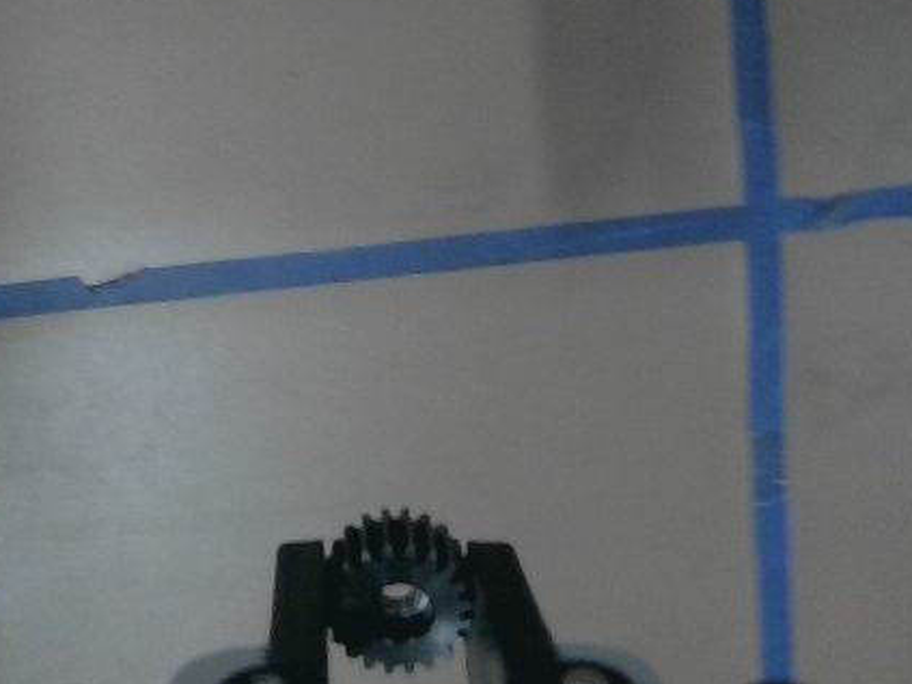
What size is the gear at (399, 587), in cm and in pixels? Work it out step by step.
Real span ≈ 2.1 cm
Edges: (399, 514), (399, 665)
Span in the image = 665 − 514 = 151 px
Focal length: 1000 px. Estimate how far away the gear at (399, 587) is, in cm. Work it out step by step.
Depth = focal length × real span ÷ span in the image = 1000 × 2.1 ÷ 151 = 13.9 cm
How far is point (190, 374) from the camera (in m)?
0.29
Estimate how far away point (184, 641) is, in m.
0.31
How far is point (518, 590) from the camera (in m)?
0.13
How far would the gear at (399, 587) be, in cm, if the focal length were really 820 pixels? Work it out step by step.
Depth = focal length × real span ÷ span in the image = 820 × 2.1 ÷ 151 = 11.4 cm
